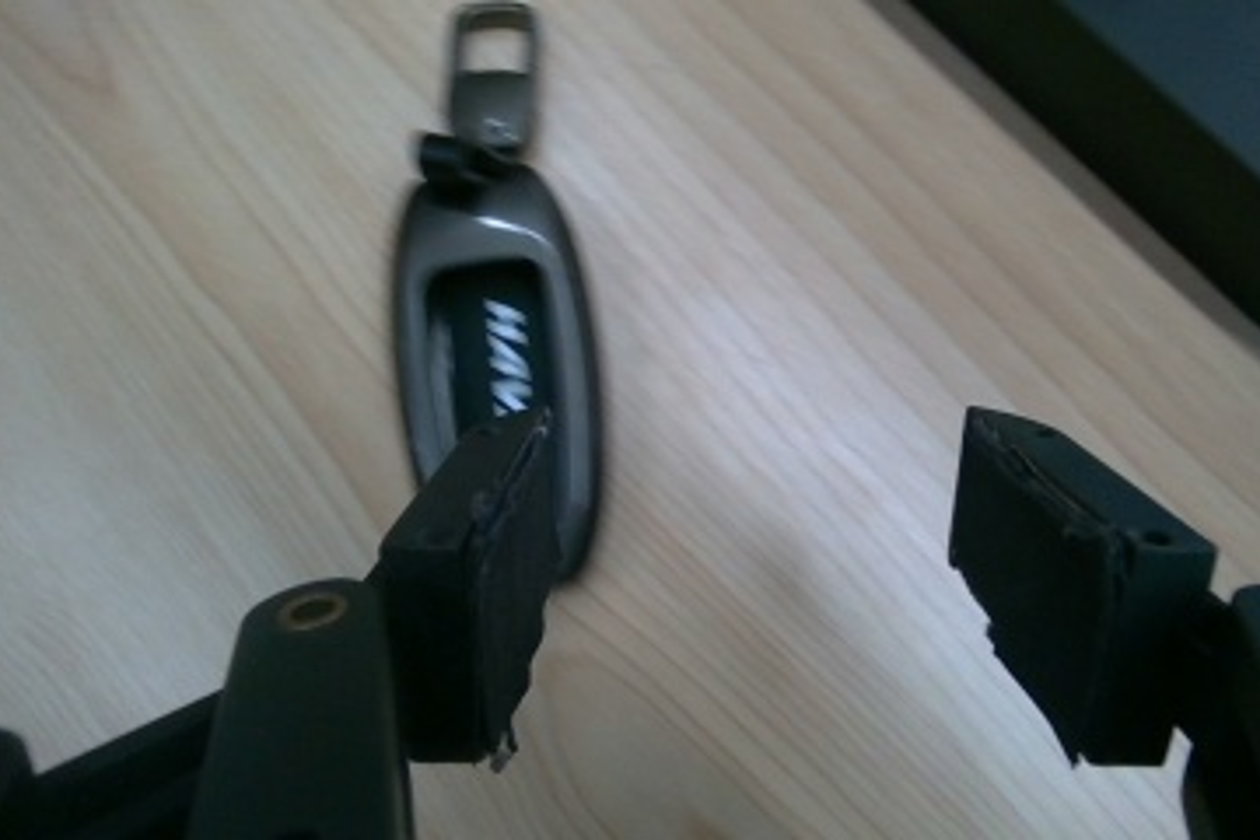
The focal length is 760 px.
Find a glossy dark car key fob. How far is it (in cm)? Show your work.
Pixel: (495, 348)
Opposite edges: (398, 304), (579, 286)
Span in pixels = sqrt((579 - 398)^2 + (304 - 286)^2) = 182 px
Physical span ≈ 3.7 cm
Distance = focal length * physical span / span in pixels = 760 * 3.7 / 182 = 15.5 cm
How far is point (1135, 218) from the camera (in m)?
0.180
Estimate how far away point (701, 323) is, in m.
0.172
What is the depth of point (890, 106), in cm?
18.5
